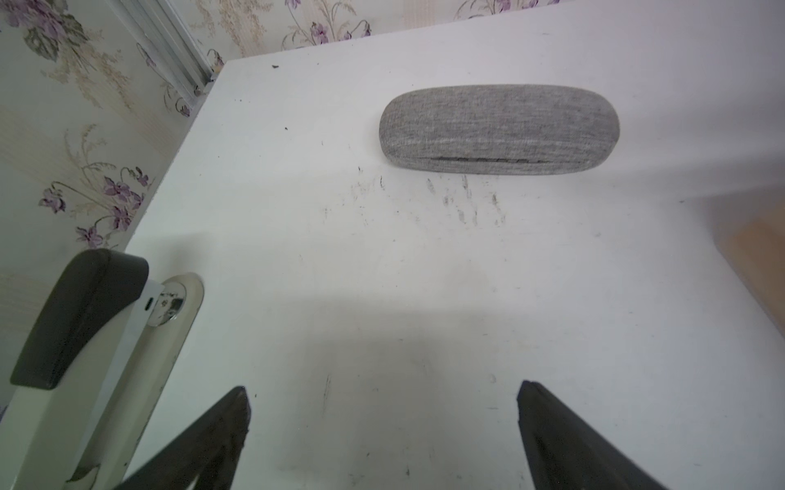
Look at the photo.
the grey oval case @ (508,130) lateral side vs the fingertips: right
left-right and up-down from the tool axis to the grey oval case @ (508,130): 3.1in to the right, then 2.7in up
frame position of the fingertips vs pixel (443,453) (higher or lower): higher
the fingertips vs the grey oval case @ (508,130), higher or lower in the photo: lower
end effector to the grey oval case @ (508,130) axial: 5.0in
